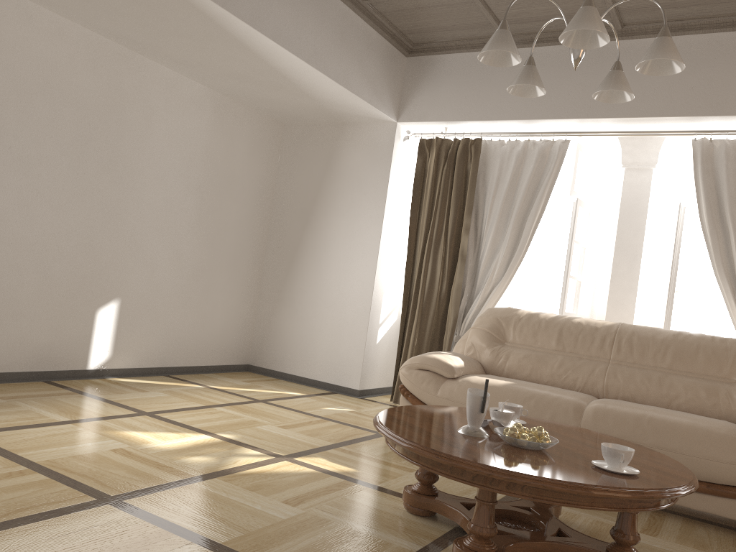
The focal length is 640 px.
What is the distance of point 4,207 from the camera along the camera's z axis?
12.5 ft

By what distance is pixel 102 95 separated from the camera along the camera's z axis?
429cm

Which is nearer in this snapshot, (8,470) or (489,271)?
(8,470)

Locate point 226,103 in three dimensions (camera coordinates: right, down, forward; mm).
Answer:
(-1168, -1430, 5272)

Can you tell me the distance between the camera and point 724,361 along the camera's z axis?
136 inches

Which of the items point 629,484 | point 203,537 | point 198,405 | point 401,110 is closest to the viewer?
point 629,484

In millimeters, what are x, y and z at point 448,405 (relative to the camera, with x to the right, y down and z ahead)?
(448, 715, 3532)

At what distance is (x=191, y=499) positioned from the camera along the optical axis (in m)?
2.37

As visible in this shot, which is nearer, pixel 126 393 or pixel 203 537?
pixel 203 537

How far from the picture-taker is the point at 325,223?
5571 mm

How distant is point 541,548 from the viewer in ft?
7.25

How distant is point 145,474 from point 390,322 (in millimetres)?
3221

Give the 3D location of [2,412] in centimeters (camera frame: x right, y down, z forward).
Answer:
(-184, 69, 320)

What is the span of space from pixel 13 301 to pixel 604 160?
4.59 m

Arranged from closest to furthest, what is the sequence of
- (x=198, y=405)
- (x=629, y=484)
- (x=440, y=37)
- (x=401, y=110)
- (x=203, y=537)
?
(x=629, y=484) < (x=203, y=537) < (x=198, y=405) < (x=440, y=37) < (x=401, y=110)

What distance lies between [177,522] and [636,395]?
256 cm

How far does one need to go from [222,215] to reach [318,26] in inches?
72.1

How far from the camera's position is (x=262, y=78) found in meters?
4.66

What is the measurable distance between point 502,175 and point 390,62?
1.27 m

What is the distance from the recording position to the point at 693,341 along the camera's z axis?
11.8 feet

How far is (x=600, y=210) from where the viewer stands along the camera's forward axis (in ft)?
17.4

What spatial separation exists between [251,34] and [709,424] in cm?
327

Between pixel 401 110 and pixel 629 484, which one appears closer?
pixel 629 484
